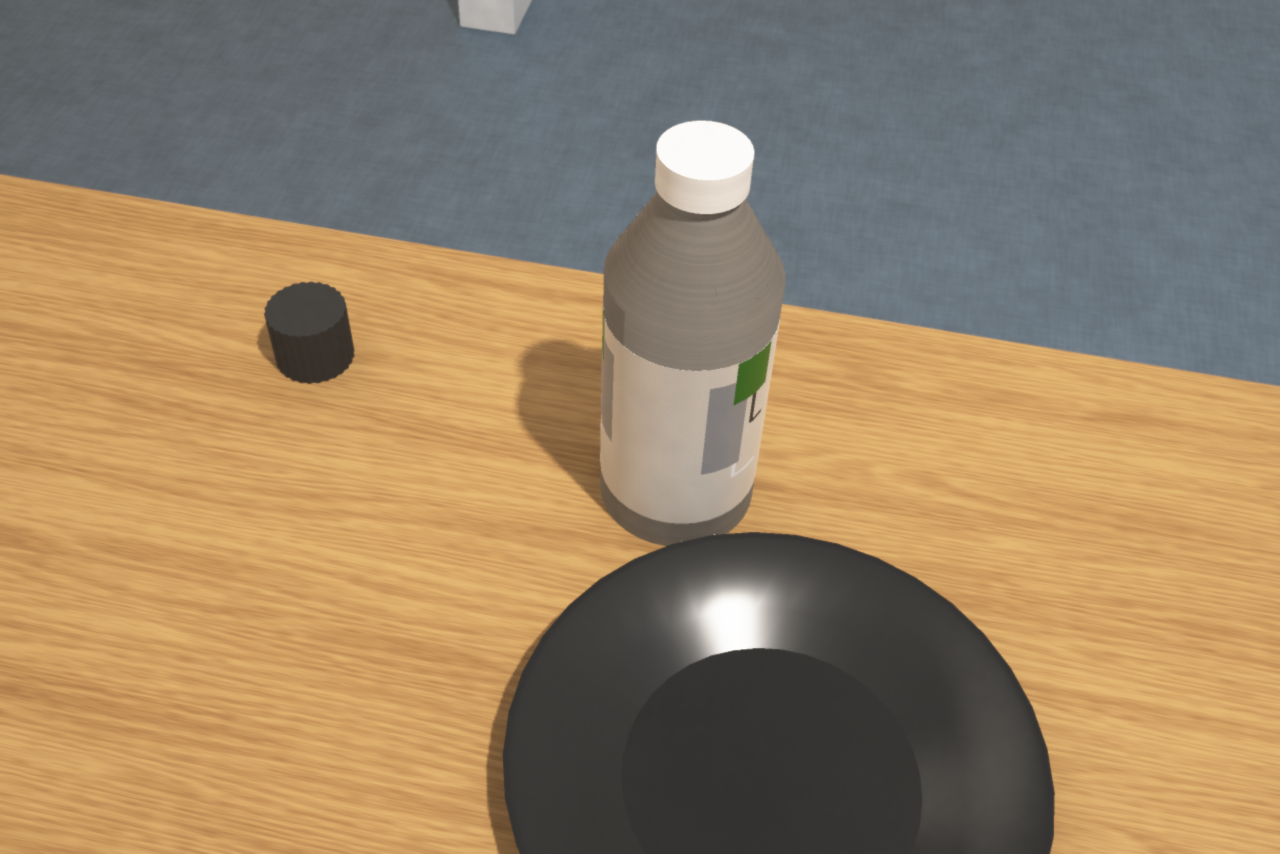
distance camera the bottle seen at (688, 343)
Use centimeters. -> approximately 42.0 centimeters
Would you say point (1185, 786) or point (251, 328) is farther from the camera? -> point (251, 328)
How far off is the cap seen at (309, 332) from whoever took this picture? Use centimeters. -> approximately 53.4 centimeters
Find the depth of point (1019, 744). Use centimeters. -> approximately 43.0 centimeters
For this image, determine the depth of point (873, 701). Use centimeters. -> approximately 45.6 centimeters
Which is further off, point (903, 105) or point (821, 827)? -> point (903, 105)
